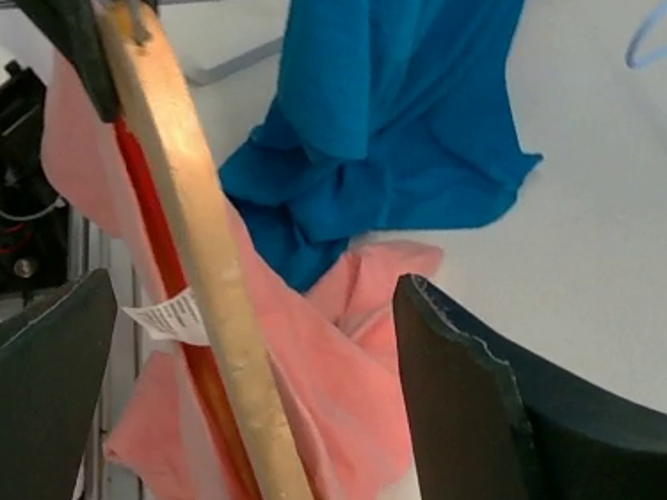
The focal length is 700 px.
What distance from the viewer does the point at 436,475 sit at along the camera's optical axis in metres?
0.12

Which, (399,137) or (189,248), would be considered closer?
(189,248)

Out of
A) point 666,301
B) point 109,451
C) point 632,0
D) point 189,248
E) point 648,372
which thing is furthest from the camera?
point 632,0

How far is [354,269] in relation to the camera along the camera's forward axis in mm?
610

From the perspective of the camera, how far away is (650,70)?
2.616 ft

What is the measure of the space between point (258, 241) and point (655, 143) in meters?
0.42

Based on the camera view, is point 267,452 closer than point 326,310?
Yes

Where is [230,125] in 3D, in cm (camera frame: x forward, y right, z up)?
(71.0, -10.7, 12.9)

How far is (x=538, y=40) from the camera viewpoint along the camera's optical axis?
0.81 meters

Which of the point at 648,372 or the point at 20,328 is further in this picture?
the point at 648,372

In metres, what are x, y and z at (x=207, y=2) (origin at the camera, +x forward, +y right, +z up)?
(0.819, -0.153, 0.299)

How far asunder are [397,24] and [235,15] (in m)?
0.39

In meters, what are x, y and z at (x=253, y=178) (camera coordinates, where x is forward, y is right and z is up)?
(0.627, -0.073, 0.065)

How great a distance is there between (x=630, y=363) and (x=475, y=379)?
21.52 inches

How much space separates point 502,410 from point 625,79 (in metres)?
0.79

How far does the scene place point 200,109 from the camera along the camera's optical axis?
721 mm

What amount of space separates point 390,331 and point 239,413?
0.39 m

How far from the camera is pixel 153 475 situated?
487 mm

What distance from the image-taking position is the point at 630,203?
0.69 metres

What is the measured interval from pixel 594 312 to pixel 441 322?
0.54 metres

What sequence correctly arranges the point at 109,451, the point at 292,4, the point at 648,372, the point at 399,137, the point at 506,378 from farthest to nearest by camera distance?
the point at 399,137 > the point at 648,372 > the point at 109,451 > the point at 292,4 > the point at 506,378

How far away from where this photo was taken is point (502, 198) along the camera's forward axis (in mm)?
660

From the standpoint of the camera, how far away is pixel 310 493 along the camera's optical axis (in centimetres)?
19.7
